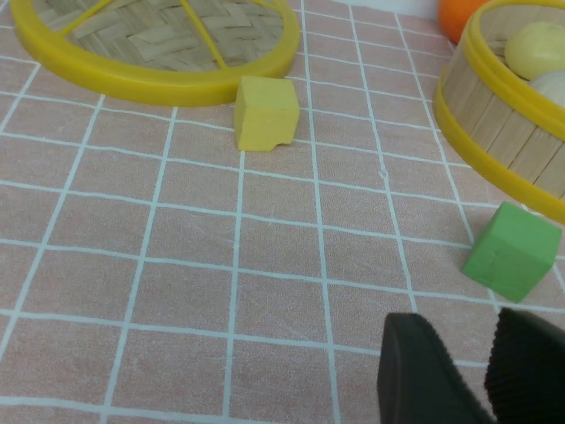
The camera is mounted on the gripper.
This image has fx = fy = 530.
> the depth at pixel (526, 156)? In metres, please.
0.381 m.
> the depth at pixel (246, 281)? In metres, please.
0.290 m.
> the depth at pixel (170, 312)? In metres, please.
0.264 m.
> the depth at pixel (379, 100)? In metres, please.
0.454 m.
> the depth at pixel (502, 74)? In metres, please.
0.379 m.
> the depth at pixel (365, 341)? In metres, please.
0.282 m.
